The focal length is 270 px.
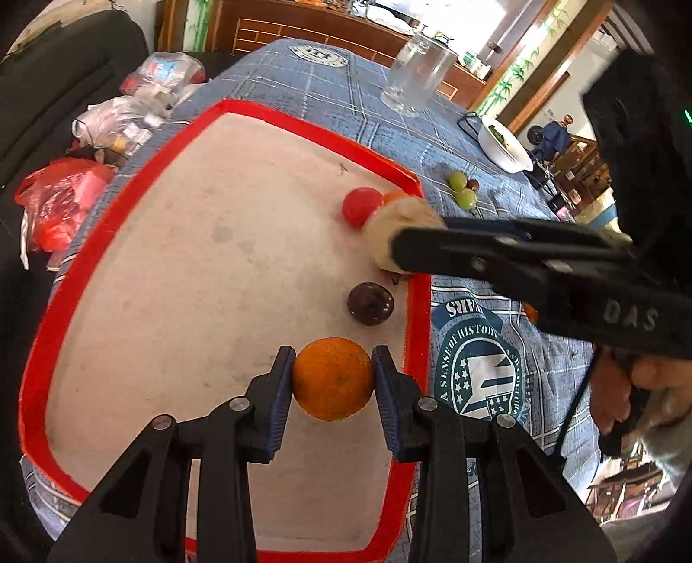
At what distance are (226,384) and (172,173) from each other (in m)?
0.150

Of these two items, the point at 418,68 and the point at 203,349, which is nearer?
the point at 203,349

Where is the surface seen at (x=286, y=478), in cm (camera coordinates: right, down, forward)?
(-2.5, 10.3, 11.3)

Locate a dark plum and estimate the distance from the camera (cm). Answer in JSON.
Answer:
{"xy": [370, 303], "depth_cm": 15.9}

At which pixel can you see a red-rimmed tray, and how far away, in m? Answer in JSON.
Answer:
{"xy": [108, 225], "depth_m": 0.110}

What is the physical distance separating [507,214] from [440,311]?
25.4 cm

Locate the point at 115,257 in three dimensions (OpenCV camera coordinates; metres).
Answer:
(-0.133, -0.016, 0.123)

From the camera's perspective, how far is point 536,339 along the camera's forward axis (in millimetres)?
236

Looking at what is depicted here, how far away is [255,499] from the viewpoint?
0.333ft

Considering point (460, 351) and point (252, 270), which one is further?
point (460, 351)

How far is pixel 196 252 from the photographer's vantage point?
149 mm

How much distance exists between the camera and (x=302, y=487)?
11.3 cm

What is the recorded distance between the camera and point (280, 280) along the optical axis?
0.163 meters

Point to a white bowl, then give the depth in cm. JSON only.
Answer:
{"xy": [504, 144], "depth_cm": 40.2}

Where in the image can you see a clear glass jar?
(417, 75)

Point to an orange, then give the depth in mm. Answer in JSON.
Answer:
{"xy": [333, 379], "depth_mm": 97}

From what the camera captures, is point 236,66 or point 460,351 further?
point 236,66

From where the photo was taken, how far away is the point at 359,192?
18.7 cm

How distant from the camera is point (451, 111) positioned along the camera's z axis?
49.2 cm

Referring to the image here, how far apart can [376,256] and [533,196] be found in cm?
57.7

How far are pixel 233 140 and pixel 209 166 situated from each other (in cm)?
3.9

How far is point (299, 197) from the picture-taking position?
0.652 feet
